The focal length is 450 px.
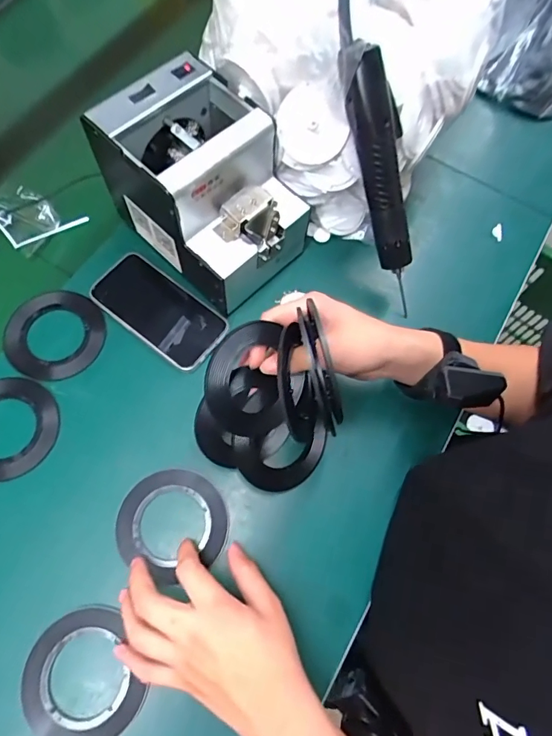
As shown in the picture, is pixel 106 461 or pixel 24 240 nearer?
pixel 106 461

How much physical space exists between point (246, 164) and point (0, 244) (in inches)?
12.02

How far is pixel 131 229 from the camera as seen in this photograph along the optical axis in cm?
51.6

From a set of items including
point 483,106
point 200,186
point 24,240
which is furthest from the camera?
point 483,106

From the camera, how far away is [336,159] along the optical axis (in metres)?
0.45

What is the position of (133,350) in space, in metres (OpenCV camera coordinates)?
(-0.149, -0.019, 0.467)

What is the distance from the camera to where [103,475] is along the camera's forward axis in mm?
439

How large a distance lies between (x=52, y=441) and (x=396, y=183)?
41.6 centimetres

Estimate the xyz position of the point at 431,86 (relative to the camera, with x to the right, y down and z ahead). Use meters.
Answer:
(0.148, -0.268, 0.426)

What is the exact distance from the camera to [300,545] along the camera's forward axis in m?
0.42

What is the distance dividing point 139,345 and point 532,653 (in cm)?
40.2

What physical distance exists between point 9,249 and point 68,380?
0.19 metres

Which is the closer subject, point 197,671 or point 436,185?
point 197,671

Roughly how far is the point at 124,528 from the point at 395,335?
0.30 metres

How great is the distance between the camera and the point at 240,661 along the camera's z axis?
31.5 centimetres

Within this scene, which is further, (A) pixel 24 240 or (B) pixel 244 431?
(A) pixel 24 240

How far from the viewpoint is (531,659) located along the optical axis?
0.23 m

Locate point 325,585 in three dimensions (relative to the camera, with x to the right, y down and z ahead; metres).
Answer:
(0.044, 0.197, 0.404)

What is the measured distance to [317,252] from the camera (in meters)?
0.54

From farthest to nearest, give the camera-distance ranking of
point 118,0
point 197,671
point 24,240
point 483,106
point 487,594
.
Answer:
point 118,0 → point 483,106 → point 24,240 → point 197,671 → point 487,594

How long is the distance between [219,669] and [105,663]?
0.12m

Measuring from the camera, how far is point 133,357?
465mm

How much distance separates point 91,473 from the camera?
0.44 meters
